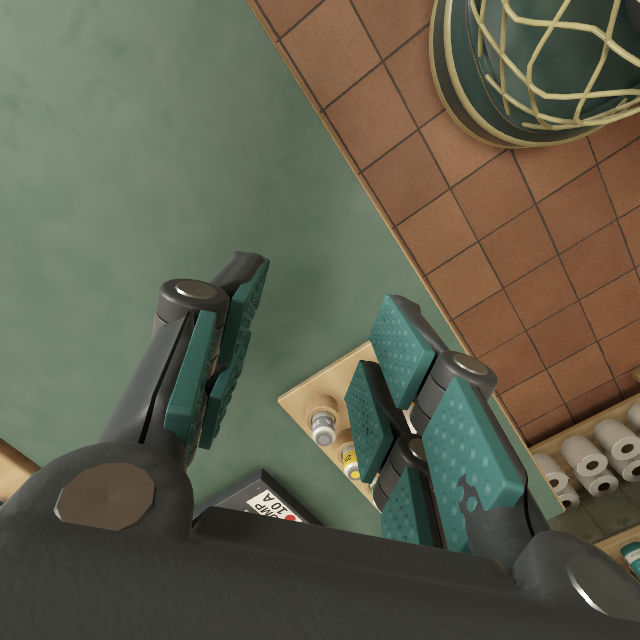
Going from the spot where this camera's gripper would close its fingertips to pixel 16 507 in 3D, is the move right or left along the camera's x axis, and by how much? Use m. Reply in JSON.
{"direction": "left", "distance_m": 0.023}

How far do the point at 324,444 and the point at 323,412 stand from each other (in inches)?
1.25

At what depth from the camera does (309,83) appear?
3.292 ft

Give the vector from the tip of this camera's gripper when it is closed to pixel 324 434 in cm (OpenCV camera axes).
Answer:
(0.8, 9.5, 21.3)

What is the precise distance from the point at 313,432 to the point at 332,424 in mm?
20

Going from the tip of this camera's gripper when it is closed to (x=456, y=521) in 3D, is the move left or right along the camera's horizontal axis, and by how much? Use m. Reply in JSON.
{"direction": "right", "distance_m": 0.028}

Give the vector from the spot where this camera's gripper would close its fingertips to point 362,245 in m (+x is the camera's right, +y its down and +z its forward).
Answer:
(0.042, -0.081, 0.202)

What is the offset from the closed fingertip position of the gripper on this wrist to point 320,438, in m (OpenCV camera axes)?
(0.004, 0.099, 0.214)

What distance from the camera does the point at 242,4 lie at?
0.855 feet

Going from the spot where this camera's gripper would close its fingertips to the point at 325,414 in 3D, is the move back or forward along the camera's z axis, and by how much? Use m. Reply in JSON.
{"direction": "forward", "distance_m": 0.233}

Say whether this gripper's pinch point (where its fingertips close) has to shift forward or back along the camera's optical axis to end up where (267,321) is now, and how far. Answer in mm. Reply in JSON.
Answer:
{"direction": "forward", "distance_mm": 230}

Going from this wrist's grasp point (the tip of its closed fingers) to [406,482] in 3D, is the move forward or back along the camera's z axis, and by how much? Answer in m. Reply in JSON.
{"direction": "back", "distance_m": 0.033}

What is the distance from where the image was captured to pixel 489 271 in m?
1.229

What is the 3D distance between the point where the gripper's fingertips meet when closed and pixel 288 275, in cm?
22.0

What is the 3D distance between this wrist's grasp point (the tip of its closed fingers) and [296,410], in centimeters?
27.6

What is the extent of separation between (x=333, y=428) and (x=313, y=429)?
1.9cm

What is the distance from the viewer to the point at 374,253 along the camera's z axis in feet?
1.096

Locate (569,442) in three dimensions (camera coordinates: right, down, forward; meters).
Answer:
(0.931, 0.457, 1.353)

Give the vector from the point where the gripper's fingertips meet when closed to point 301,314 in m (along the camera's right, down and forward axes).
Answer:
(-0.015, -0.018, 0.228)

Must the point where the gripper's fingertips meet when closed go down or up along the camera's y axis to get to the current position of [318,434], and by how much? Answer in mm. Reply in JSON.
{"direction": "down", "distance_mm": 96}
